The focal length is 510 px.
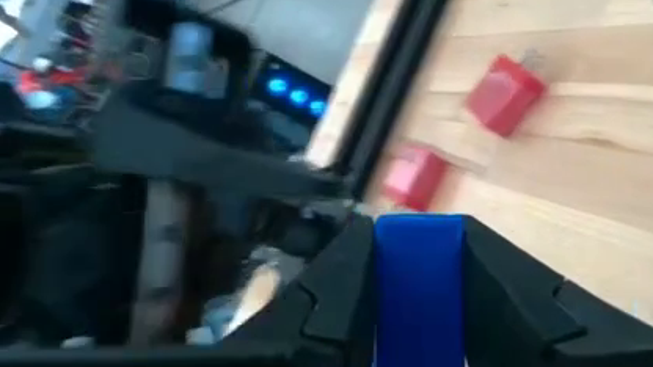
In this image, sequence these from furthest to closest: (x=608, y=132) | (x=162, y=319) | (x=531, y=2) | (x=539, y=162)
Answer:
(x=531, y=2), (x=539, y=162), (x=608, y=132), (x=162, y=319)

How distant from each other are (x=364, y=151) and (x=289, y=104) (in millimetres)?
1914

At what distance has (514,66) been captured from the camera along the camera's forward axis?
15.83 inches

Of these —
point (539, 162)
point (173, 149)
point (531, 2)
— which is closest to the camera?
point (173, 149)

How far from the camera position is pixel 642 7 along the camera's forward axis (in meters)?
0.34

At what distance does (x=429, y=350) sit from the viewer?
0.297 ft

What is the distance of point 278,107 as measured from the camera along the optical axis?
245.7cm

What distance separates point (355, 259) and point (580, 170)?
0.32 m

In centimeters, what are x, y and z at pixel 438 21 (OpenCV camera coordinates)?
(12.9, -18.7, 56.9)

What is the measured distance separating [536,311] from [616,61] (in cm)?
35.4

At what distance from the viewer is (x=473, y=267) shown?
8.6cm

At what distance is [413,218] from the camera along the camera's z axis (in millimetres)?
93

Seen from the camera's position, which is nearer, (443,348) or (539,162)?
(443,348)

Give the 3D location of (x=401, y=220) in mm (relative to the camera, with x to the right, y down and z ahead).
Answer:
(14, 7, 93)

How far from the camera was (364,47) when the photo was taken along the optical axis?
70.4 cm

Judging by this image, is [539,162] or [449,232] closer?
[449,232]

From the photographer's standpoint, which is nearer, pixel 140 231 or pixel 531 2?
pixel 140 231

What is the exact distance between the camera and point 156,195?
0.585 feet

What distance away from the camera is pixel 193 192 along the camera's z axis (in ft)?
0.61

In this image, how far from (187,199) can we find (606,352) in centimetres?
15.3

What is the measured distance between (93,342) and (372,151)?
42.4cm

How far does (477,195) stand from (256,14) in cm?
463.5

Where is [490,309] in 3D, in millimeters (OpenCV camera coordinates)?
(26, 20, 79)
